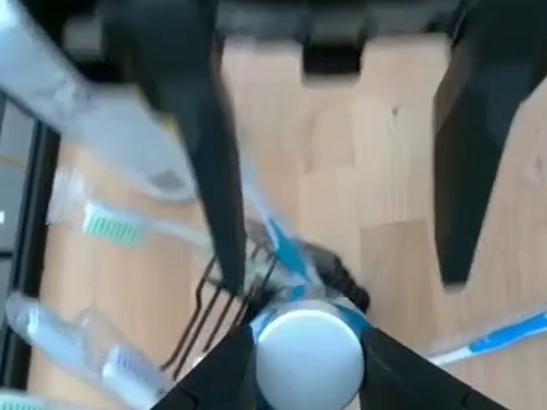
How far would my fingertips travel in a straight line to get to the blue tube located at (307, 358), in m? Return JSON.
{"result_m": 0.017}

